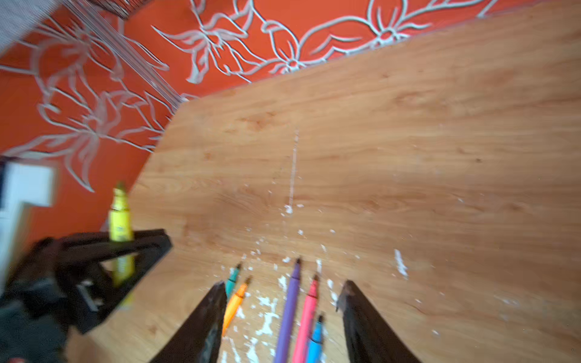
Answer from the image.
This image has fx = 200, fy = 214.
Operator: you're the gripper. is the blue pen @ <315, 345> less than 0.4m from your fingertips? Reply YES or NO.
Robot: YES.
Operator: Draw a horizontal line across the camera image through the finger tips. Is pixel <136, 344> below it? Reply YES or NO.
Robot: YES.
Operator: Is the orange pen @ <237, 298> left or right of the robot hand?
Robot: left
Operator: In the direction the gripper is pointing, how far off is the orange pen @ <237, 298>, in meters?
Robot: 0.135
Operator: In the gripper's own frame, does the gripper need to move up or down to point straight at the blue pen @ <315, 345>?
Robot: down
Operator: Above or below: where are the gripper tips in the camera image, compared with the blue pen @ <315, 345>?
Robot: Above.
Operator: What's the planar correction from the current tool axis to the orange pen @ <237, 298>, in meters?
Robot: 0.068 to the left / 0.205 down
